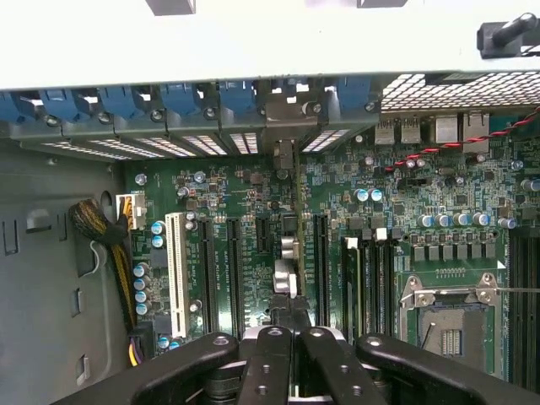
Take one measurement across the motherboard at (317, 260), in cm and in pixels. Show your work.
Physical size ≈ 27.3 cm
Endpoints: (133, 270), (510, 251)
Apparent size = sqrt((510 - 133)^2 + (270 - 251)^2) = 377 px
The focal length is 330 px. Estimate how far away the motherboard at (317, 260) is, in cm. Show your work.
Distance from the camera = focal length * physical size / apparent size = 330 * 27.3 / 377 = 23.9 cm
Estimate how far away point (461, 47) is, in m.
0.087
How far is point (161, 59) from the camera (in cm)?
8.5
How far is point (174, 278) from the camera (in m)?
0.227
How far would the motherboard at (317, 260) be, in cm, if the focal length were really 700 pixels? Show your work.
Distance from the camera = focal length * physical size / apparent size = 700 * 27.3 / 377 = 50.7 cm
